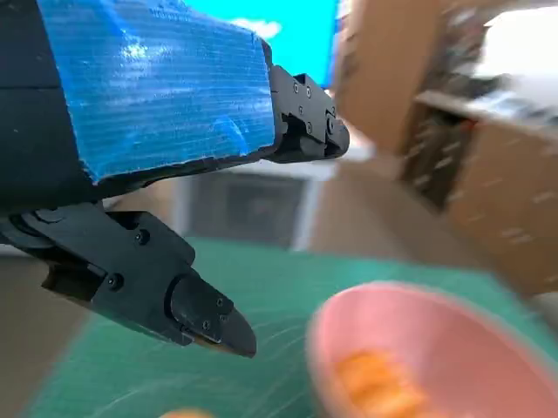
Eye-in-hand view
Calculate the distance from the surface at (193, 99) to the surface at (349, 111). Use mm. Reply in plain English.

The distance of the surface at (193, 99) from the surface at (349, 111) is about 3869 mm.

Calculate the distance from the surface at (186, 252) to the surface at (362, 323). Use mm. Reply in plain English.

The distance of the surface at (186, 252) from the surface at (362, 323) is about 291 mm.

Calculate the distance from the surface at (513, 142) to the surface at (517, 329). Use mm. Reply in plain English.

The distance of the surface at (513, 142) from the surface at (517, 329) is about 1962 mm.

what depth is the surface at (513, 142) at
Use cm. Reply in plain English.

In this image, the depth of the surface at (513, 142) is roughly 201.6 cm.

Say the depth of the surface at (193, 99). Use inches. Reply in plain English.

The range from the camera to the surface at (193, 99) is 2.6 in.

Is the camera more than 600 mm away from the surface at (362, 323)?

no

